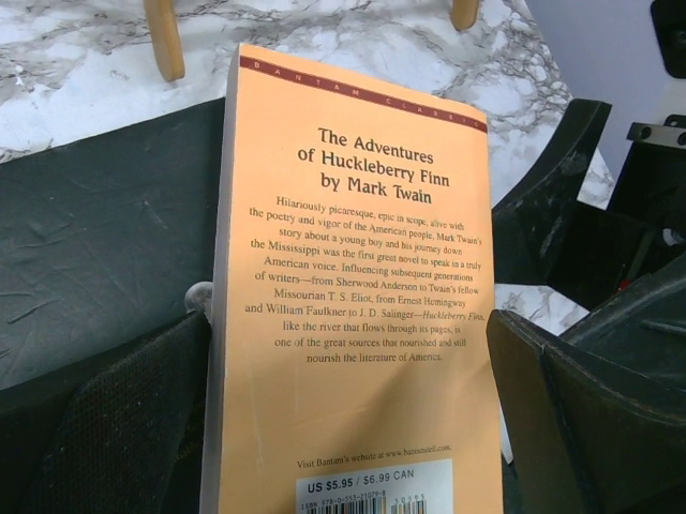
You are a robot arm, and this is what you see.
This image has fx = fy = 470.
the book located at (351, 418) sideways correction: Right by 0.1 cm.
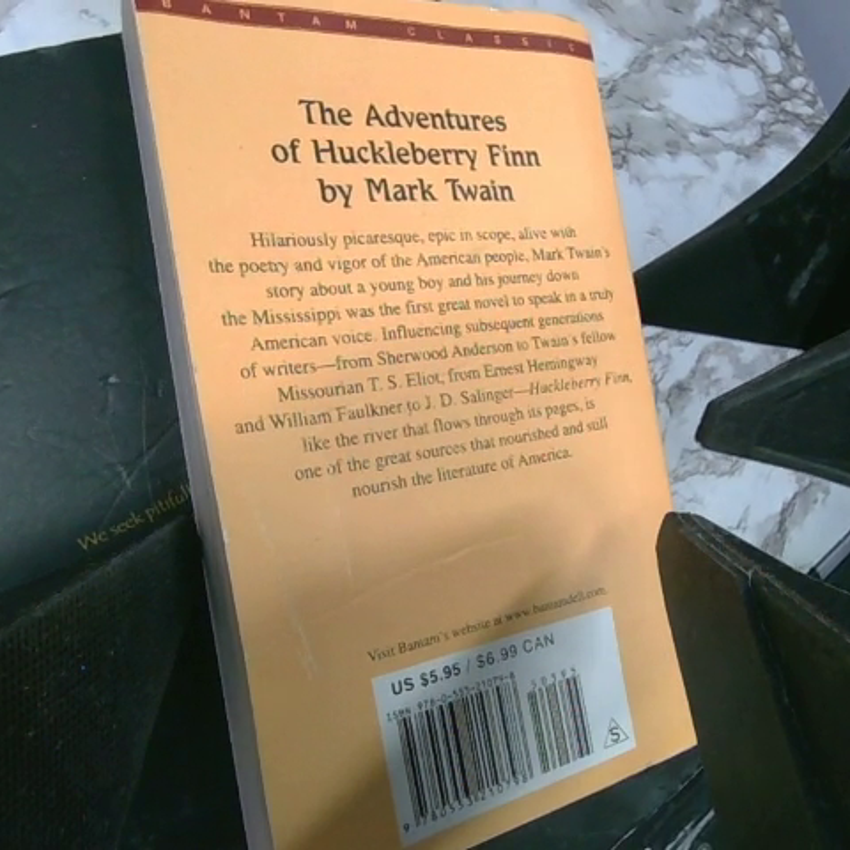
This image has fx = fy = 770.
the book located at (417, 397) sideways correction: Left by 0.2 cm.
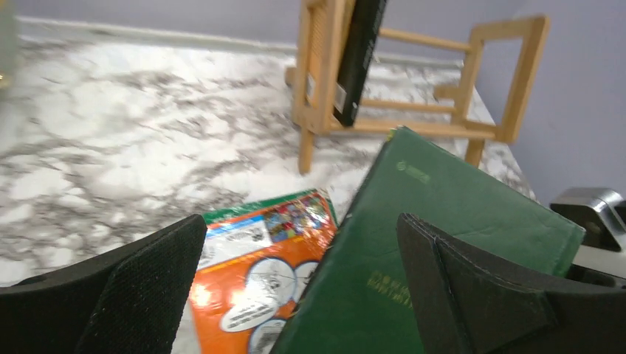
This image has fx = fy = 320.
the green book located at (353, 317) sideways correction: Right by 3.1 cm.
